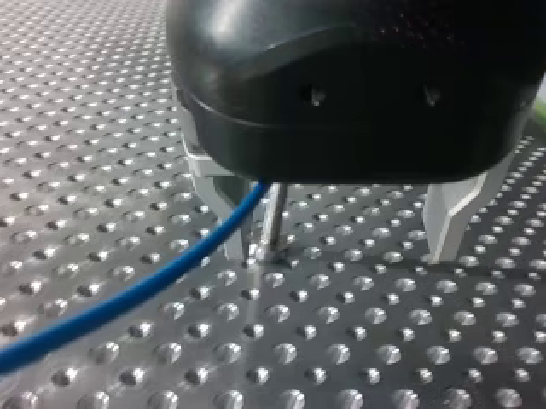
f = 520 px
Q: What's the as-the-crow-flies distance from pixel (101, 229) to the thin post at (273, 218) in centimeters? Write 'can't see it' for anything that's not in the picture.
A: 7.6 cm
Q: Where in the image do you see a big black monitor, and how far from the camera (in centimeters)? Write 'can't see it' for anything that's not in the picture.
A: can't see it
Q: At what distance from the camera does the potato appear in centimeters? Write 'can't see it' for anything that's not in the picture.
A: can't see it
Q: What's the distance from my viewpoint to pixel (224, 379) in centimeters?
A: Looks like 17.0 cm.
